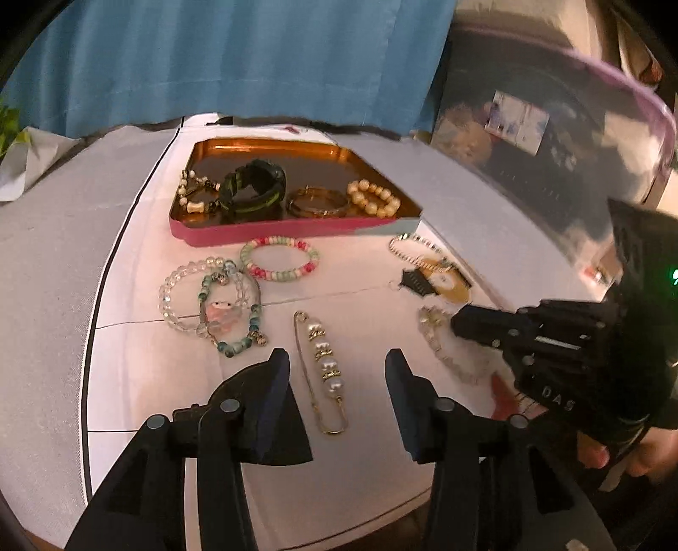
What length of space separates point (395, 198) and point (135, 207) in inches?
11.80

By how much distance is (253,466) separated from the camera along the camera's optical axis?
0.306 ft

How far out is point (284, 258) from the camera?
0.19 m

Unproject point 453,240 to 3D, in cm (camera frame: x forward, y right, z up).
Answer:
(27.9, 13.6, 5.5)

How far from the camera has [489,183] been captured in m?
0.53

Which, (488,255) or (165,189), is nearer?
(165,189)

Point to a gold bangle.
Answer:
(316,202)

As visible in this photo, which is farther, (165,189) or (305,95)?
(305,95)

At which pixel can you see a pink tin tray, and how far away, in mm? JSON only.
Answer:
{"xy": [297, 231], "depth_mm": 208}

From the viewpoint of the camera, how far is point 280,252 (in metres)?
0.20

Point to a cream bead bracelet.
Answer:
[373,197]

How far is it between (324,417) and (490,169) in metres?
0.66

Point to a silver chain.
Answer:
(420, 254)

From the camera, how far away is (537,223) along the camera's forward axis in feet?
1.43

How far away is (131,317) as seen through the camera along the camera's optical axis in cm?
12.6

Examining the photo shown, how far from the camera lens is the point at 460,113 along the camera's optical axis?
1.756 ft

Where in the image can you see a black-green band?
(254, 187)

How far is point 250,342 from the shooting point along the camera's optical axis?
5.39 inches

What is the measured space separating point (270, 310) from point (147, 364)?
0.273ft

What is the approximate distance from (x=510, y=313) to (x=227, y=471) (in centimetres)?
17.9

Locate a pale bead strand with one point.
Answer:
(445,343)

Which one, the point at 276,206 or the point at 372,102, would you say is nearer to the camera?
the point at 276,206

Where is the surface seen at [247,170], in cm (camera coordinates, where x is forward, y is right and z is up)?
(23.2, -8.9, 11.8)
